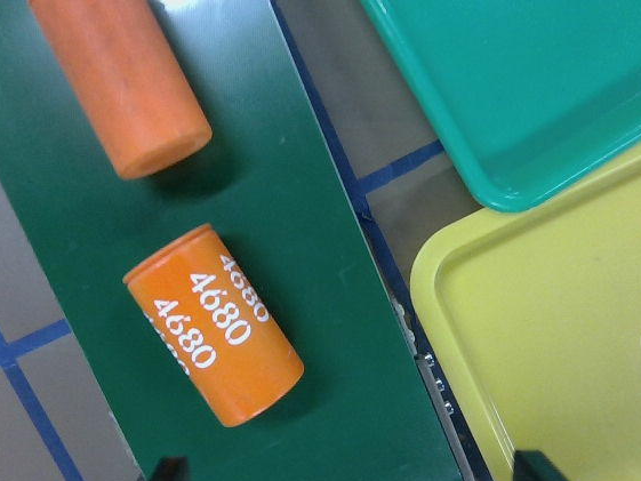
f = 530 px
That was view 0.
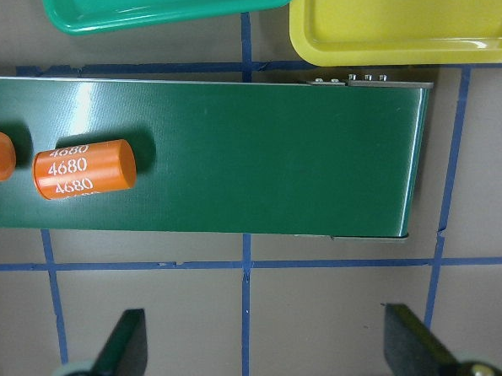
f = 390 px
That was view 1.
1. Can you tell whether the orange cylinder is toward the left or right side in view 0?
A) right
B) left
B
